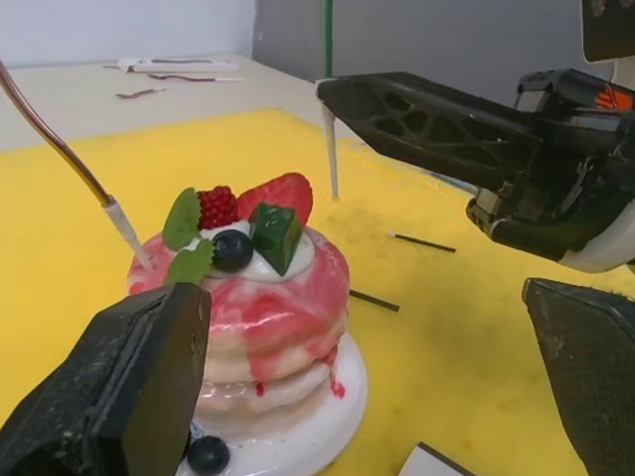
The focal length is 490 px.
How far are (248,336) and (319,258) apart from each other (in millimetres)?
42

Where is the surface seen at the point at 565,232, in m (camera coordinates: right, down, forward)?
(0.082, -0.002, 0.160)

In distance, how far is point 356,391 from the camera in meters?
0.20

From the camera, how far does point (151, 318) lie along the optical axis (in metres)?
0.07

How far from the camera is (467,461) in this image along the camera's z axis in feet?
0.63

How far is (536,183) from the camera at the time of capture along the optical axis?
157 mm

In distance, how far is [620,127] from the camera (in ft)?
0.41

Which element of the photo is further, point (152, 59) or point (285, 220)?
point (152, 59)

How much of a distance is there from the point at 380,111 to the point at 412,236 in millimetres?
194

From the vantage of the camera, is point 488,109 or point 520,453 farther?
point 520,453

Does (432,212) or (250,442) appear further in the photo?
(432,212)

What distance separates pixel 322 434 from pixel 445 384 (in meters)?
0.08

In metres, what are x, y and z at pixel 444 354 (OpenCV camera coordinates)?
(0.065, 0.059, 0.245)

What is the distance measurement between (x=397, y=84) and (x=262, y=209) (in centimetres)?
6.2

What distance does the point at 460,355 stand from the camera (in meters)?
0.24

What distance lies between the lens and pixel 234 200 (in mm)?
187

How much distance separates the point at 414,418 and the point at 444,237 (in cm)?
17.4

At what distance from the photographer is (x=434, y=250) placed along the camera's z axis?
335 mm

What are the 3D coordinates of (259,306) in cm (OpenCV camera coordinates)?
(-1.9, 2.2, 15.7)

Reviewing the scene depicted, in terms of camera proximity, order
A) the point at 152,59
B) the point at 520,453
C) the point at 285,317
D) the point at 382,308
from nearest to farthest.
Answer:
1. the point at 285,317
2. the point at 520,453
3. the point at 382,308
4. the point at 152,59

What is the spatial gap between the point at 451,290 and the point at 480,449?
113mm

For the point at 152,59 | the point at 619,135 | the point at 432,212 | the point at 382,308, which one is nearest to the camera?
the point at 619,135

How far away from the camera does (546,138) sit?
0.502 ft
